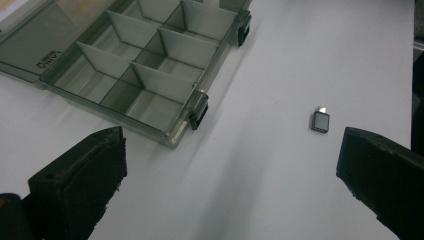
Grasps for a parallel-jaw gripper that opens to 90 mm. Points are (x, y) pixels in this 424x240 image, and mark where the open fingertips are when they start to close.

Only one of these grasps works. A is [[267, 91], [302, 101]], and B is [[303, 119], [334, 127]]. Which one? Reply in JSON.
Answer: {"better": "B", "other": "misses"}

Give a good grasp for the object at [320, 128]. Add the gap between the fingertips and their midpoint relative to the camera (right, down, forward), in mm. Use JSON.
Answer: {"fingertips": [[300, 114], [338, 124]], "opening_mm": 37, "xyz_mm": [106, 0, 215]}

